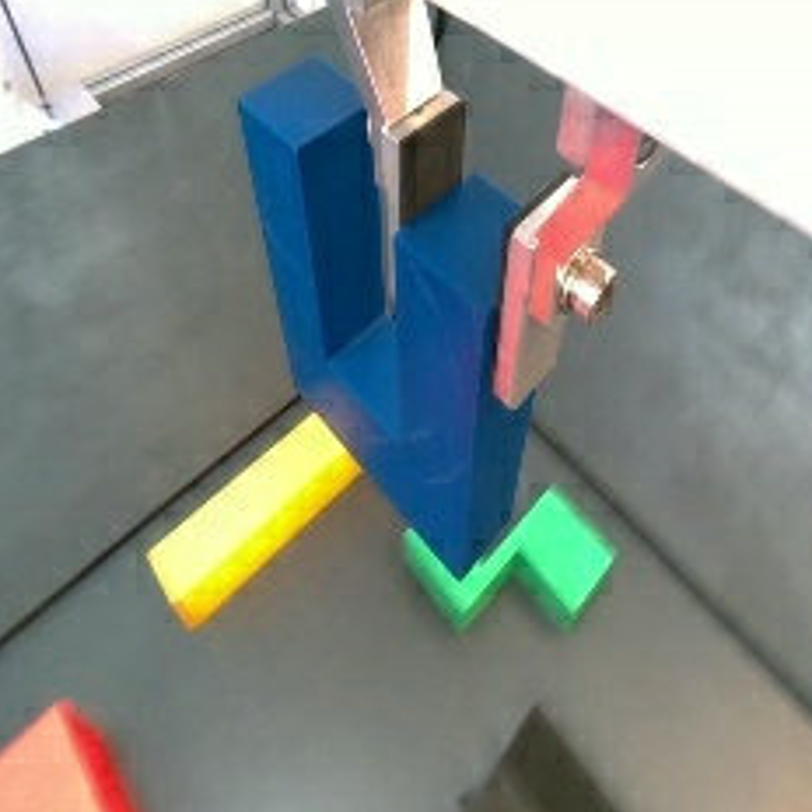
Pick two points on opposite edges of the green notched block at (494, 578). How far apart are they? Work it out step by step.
Actual size ≈ 12.6 cm
Endpoints: (433, 598), (607, 543)
Size in pixels = √((607 − 433)² + (598 − 543)²) = 182 px
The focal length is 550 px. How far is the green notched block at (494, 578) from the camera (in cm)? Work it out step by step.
Depth = focal length × actual size ÷ size in pixels = 550 × 12.6 ÷ 182 = 38.1 cm
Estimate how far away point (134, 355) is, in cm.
40.5
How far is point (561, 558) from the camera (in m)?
0.383
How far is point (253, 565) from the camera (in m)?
0.398
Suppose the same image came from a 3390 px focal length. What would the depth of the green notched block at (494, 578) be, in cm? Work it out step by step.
Depth = focal length × actual size ÷ size in pixels = 3390 × 12.6 ÷ 182 = 234.7 cm
